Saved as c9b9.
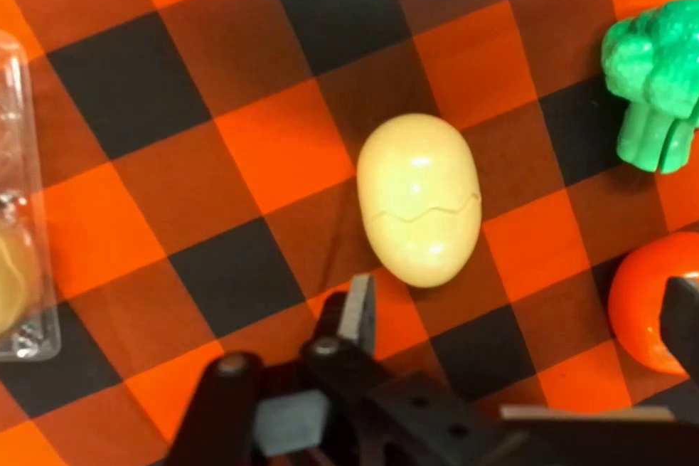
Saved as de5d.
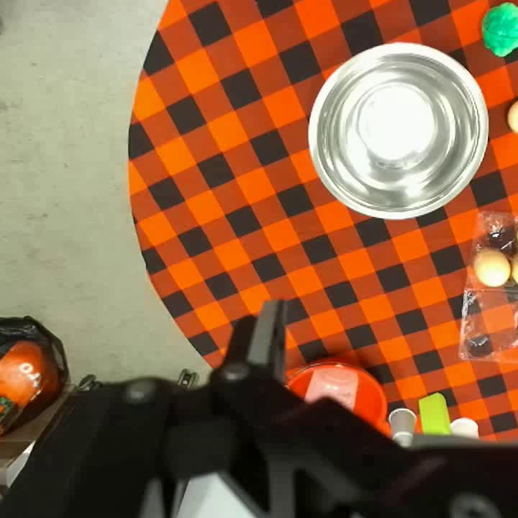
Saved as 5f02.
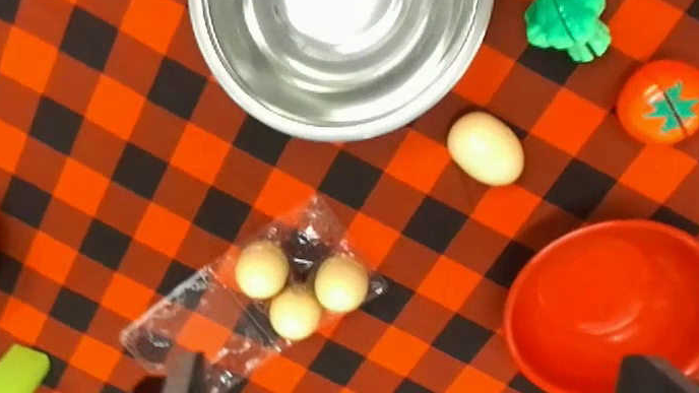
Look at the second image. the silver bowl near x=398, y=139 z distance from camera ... 25.6 in
